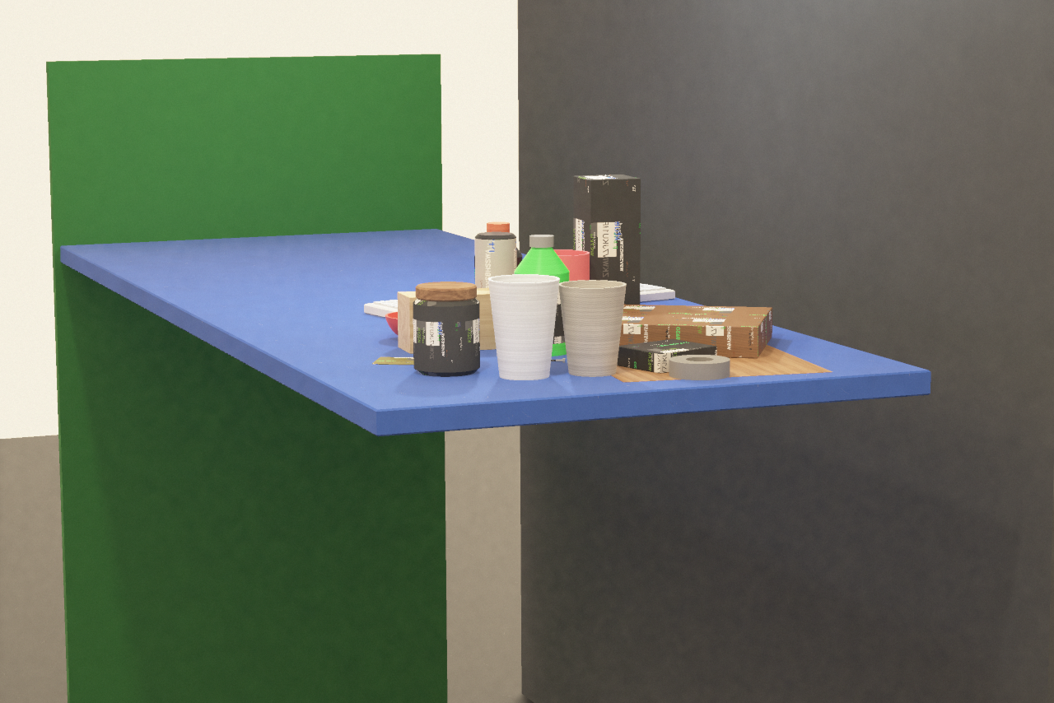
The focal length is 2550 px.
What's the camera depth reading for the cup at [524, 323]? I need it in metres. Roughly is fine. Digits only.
2.9
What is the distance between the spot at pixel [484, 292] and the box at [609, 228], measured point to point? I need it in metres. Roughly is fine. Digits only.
0.2
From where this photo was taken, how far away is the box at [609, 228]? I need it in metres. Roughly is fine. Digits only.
3.3
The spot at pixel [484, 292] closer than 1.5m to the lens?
Nope
